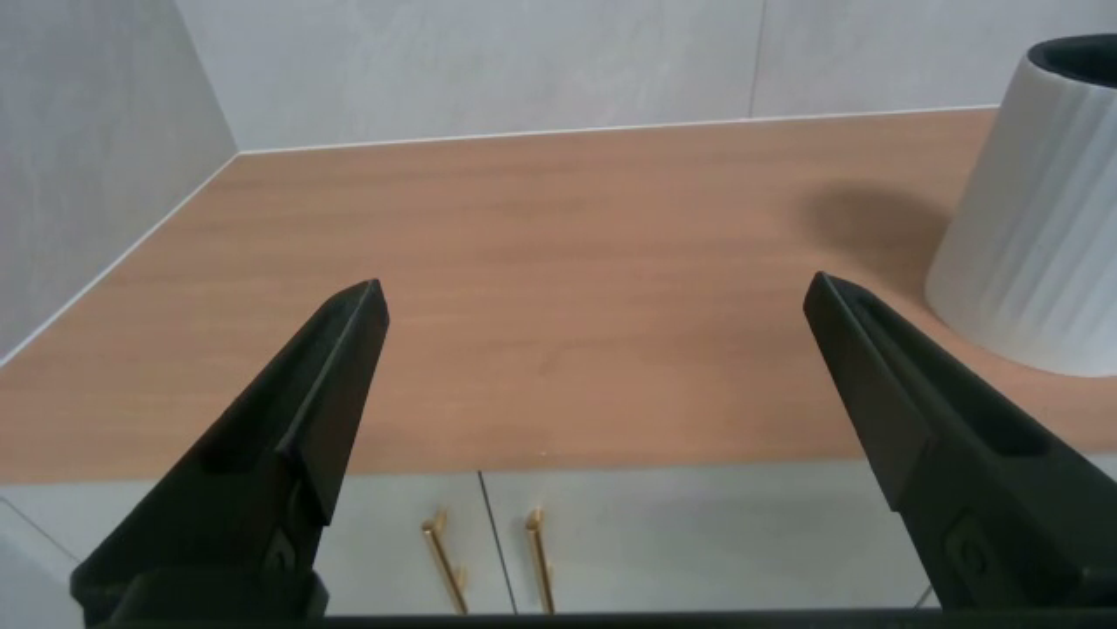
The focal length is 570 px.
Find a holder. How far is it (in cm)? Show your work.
Position in the image: (1039, 210)
Opposite edges: (1021, 60), (1021, 362)
Span in the image = 362 − 60 = 302 px
Physical span ≈ 21.9 cm
Depth = focal length × physical span ÷ span in the image = 570 × 21.9 ÷ 302 = 41.3 cm
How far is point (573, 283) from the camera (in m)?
0.549
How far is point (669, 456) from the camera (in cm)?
38.7
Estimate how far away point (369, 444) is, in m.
0.404
